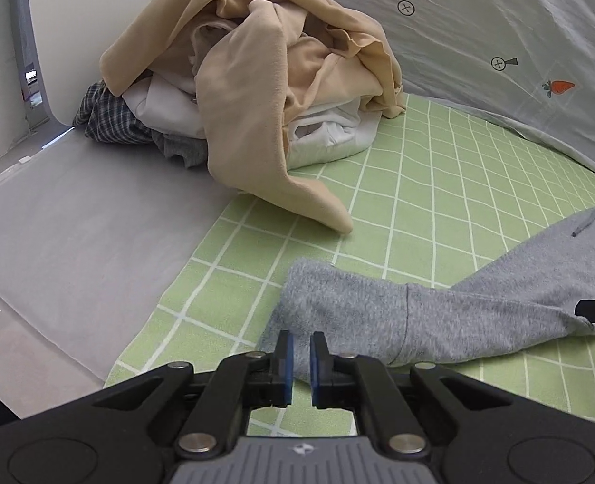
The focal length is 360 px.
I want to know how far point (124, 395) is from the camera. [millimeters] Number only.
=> 74
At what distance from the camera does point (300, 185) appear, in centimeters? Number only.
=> 22.8
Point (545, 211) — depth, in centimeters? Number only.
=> 36.3
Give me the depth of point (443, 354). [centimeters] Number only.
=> 19.2
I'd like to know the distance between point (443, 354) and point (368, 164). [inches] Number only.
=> 9.1
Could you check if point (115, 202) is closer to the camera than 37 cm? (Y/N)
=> Y
